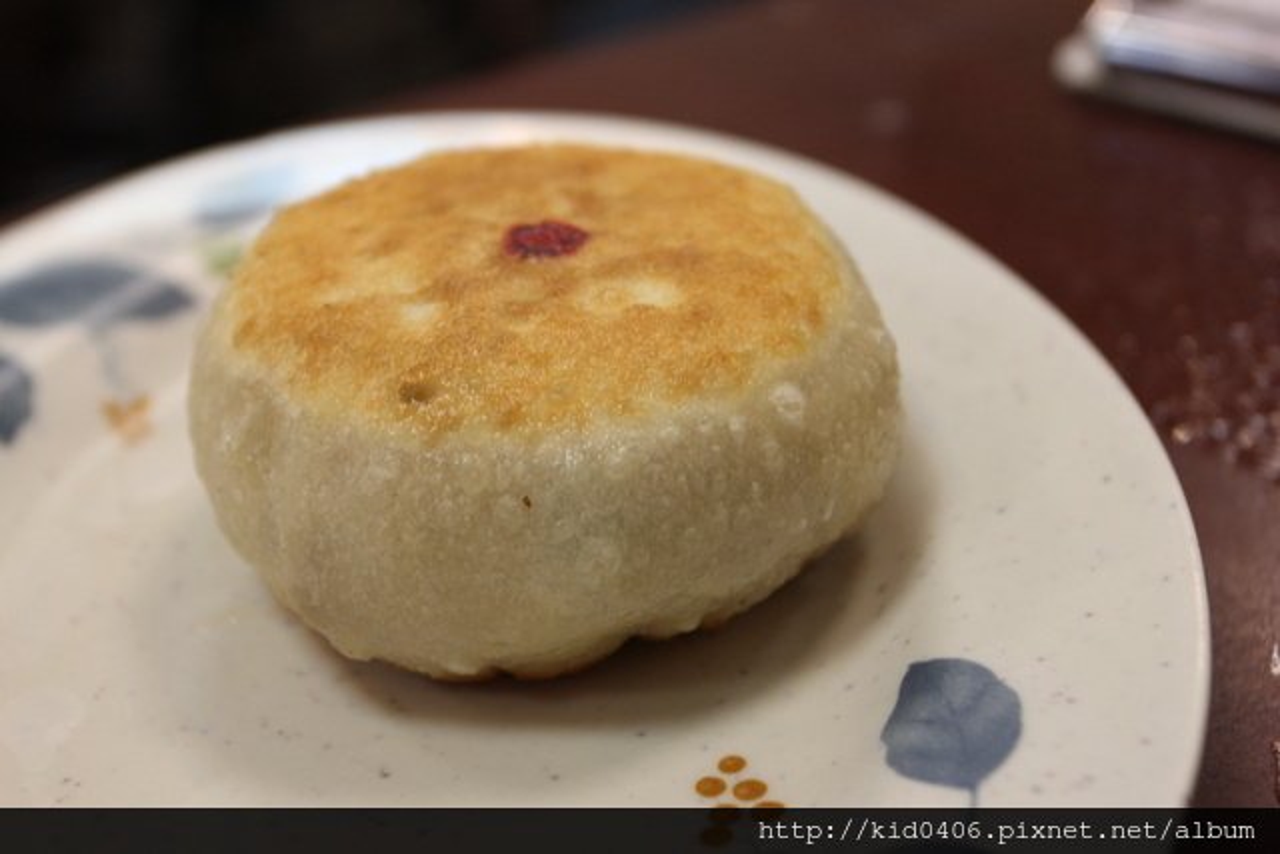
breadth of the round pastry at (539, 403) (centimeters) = 8.3
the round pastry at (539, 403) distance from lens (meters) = 0.222
